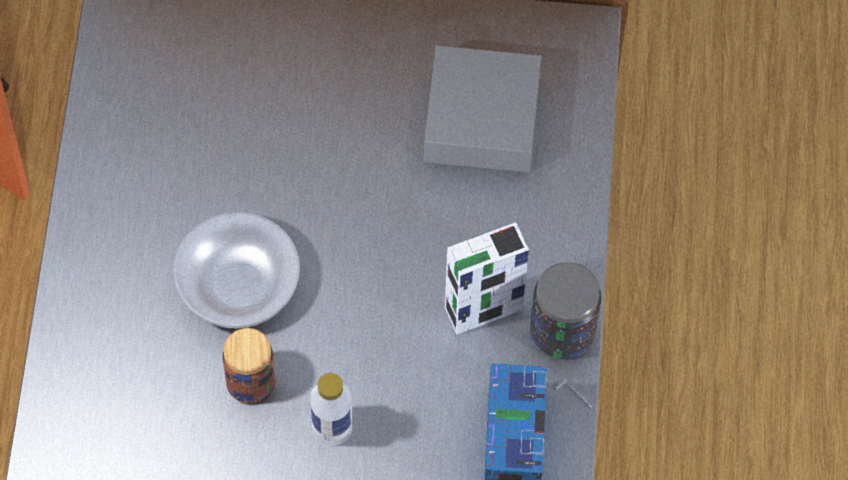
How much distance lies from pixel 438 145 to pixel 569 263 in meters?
0.259

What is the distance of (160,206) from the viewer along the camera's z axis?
3443 mm

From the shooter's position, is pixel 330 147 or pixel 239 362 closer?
pixel 239 362

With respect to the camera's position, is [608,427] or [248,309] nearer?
[248,309]

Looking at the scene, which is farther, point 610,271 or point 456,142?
point 610,271

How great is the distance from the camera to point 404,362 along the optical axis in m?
3.352

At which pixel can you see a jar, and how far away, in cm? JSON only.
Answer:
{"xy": [248, 366], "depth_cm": 323.7}

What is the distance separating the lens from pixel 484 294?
3.295m

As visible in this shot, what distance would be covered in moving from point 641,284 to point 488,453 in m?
1.144

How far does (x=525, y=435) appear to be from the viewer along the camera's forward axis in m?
3.233

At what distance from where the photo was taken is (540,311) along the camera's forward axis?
3275 millimetres

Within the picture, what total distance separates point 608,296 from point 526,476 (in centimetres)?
111.4

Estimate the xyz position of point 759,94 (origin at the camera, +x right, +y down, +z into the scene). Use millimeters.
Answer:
(549, -238, 4474)

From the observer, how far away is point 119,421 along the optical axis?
10.870ft

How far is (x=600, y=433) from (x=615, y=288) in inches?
9.78

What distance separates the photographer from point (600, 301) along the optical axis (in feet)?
10.772

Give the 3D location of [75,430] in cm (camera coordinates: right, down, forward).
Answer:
(-42.1, 23.0, 330.7)

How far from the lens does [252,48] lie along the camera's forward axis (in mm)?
3545
